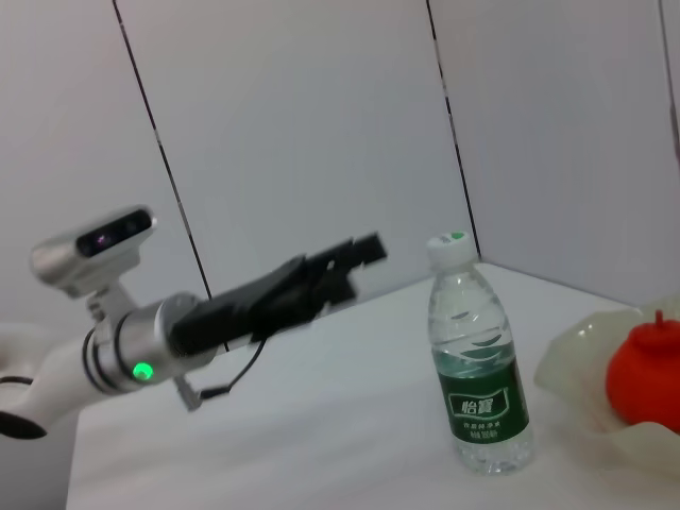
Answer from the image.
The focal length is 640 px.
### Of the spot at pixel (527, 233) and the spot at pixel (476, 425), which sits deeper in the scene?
The spot at pixel (527, 233).

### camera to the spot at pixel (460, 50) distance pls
About 85.3 cm.

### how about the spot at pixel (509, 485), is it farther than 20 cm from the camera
Yes.

